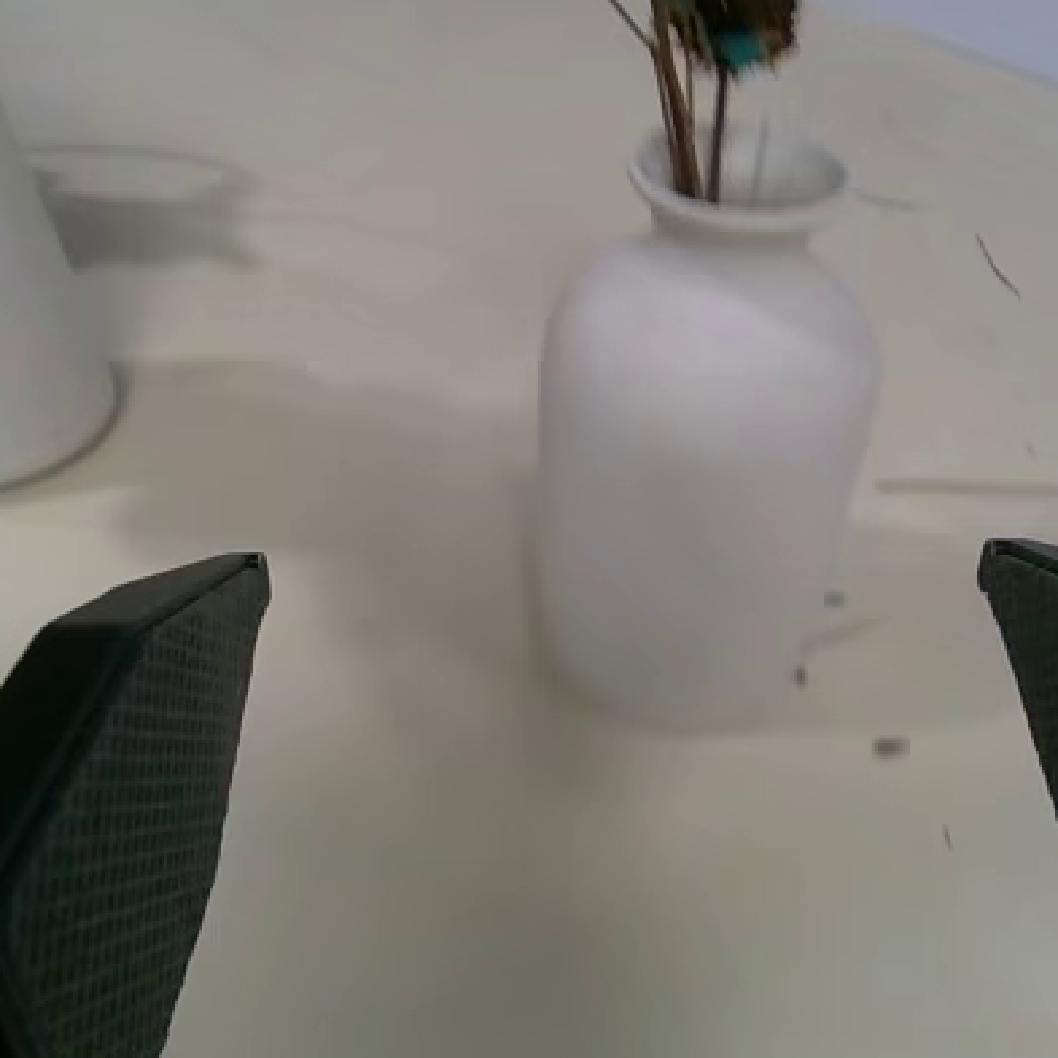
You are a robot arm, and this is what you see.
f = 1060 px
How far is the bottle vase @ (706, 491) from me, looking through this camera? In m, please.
The bottle vase @ (706, 491) sits about 0.231 metres away.
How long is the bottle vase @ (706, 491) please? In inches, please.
Roughly 5.4 inches.
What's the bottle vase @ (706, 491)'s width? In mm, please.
I'd say 75 millimetres.
